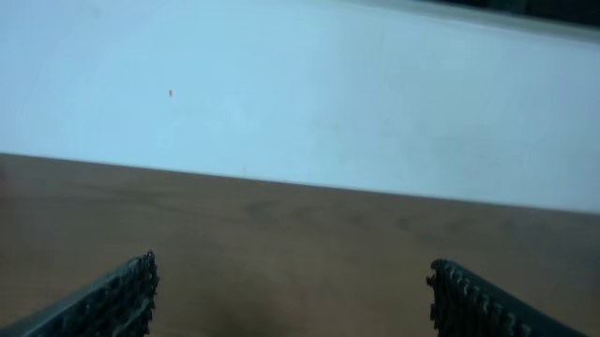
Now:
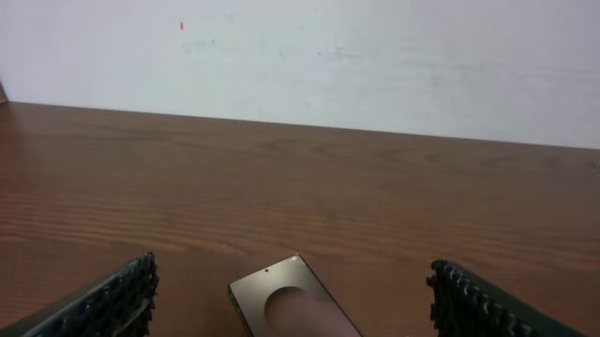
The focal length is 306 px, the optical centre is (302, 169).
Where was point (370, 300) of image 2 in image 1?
out of view
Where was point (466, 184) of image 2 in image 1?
[429, 257]
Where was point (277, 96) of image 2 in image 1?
[261, 156]
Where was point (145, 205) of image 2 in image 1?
hidden
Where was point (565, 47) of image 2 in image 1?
[522, 125]
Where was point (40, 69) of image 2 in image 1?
[28, 121]
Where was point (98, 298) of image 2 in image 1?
on the gripper
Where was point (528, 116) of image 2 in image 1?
[491, 180]
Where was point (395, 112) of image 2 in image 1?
[370, 173]
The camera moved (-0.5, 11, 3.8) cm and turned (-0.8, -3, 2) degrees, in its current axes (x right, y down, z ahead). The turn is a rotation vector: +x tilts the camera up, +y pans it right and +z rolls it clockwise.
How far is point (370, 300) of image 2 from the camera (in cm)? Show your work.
Same point in image 1: out of view, so can't triangulate
Estimated depth: about 28.4 cm
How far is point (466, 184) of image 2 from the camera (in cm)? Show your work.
Same point in image 1: (429, 257)
Lens distortion: small
Without the rotation = (429, 257) rotated by (0.8, 3, -2) degrees = (451, 250)
Shift in y = 250 - 184 = 66 px
Pixels from centre = 250 - 169 = 81 px
Depth = (focal length * move down - pixels from centre * move ahead) / shift = (306 * 11 - 81 * 3.8) / 66 = (3366 - 307.8) / 66 = 3058.2 / 66 = 46.3 cm
